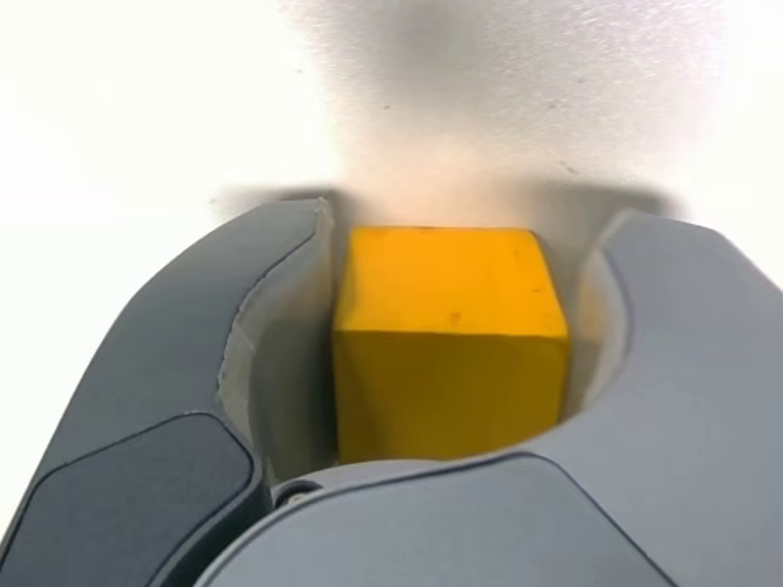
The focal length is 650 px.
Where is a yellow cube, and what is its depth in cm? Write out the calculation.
Position in the image: (448, 330)
Opposite edges: (334, 344), (568, 344)
Size in the image = 568 - 334 = 234 px
Real size: about 3.9 cm
Depth = focal length * real size / size in the image = 650 * 3.9 / 234 = 10.8 cm
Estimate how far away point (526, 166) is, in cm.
13.3
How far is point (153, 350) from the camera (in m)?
0.09
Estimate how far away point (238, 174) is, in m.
0.14
